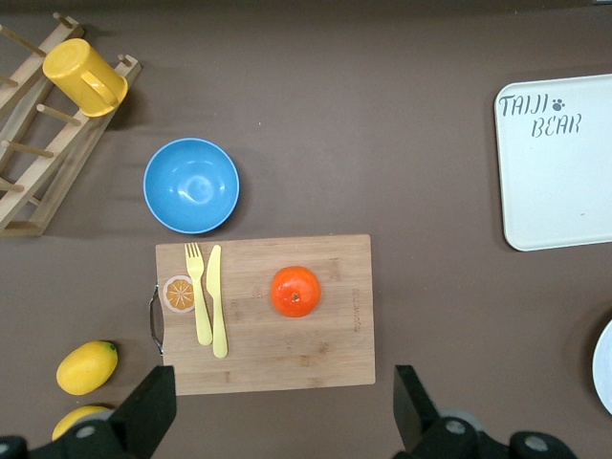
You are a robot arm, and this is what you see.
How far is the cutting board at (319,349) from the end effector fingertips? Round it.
43 cm.
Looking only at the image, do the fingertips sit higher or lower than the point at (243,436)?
Higher.
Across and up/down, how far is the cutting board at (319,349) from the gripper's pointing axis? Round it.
Right by 3 cm; down by 15 cm.
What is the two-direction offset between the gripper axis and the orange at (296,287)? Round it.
Left by 1 cm; down by 4 cm.
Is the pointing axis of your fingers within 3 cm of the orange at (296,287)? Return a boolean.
False
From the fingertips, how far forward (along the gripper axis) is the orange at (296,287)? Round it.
36 cm.
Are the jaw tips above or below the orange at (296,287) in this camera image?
Below.
